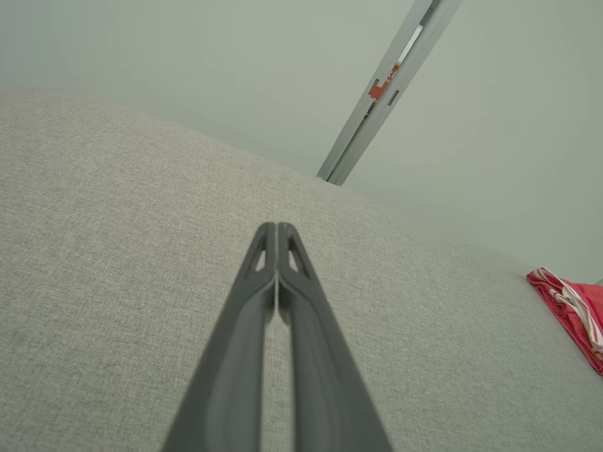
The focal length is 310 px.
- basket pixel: Can't see any basket
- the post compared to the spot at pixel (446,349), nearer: The spot at pixel (446,349)
